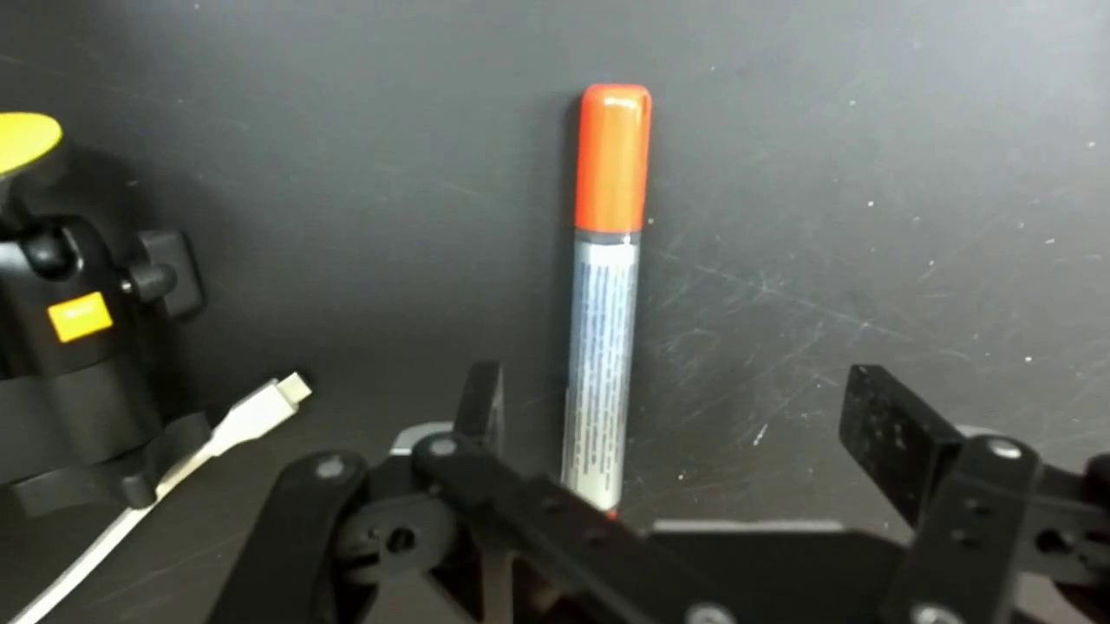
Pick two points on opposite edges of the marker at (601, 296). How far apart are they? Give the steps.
Physical size ≈ 1.7 cm
Opposite edges: (573, 295), (635, 299)
Apparent size = sqrt((635 - 573)^2 + (299 - 295)^2) = 62 px
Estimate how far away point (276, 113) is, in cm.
16.4
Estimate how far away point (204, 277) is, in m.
0.177
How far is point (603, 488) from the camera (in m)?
0.190
